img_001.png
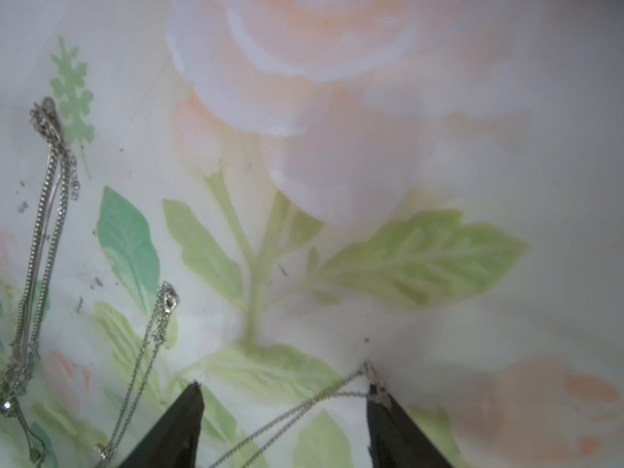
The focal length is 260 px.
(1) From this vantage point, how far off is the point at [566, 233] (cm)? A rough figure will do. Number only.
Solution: 8
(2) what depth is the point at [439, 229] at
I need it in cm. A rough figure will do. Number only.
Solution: 8
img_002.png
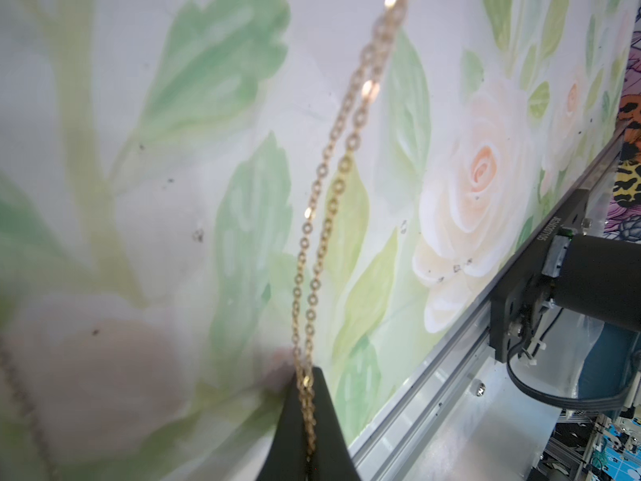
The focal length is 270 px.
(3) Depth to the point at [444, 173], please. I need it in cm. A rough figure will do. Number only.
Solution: 13
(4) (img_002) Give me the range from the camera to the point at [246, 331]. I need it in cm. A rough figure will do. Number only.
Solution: 8
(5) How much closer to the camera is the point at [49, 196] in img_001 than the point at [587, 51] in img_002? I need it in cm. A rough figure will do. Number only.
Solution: 11
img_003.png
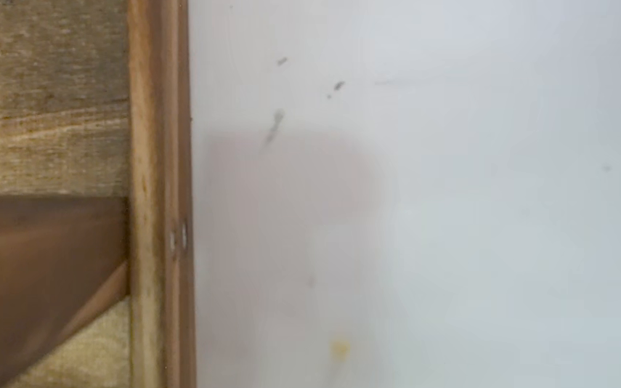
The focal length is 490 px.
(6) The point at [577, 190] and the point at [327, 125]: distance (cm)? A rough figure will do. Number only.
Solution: 5
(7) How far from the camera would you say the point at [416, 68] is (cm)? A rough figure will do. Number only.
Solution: 13
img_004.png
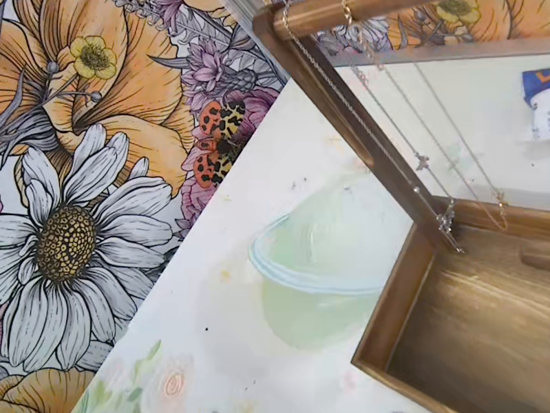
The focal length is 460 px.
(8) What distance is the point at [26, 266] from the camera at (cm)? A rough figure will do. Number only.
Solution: 68
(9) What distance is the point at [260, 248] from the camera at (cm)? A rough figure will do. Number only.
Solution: 59
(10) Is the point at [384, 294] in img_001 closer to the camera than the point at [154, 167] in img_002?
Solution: no
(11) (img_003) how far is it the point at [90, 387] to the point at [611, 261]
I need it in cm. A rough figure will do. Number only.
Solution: 12
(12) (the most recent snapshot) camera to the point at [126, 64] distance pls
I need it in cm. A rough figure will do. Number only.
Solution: 70
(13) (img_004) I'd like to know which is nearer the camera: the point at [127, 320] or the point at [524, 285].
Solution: point at [524, 285]
